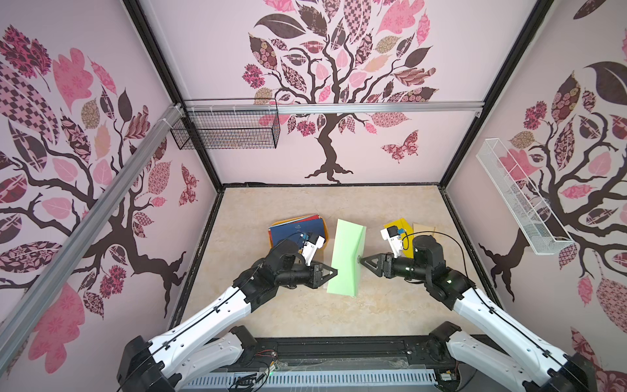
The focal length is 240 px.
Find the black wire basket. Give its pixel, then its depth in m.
(190, 132), 1.000 m
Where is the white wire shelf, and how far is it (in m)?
(512, 187), 0.840 m
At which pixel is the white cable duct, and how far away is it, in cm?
(382, 378), 71.5 cm
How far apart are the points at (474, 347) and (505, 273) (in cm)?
45.0
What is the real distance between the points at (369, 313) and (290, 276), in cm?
39.2
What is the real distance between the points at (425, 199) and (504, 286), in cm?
48.1
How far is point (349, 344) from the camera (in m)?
0.78
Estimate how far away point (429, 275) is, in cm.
58.7
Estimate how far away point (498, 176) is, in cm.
88.5
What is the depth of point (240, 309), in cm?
49.5
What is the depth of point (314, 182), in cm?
126.0
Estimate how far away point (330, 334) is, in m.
0.80
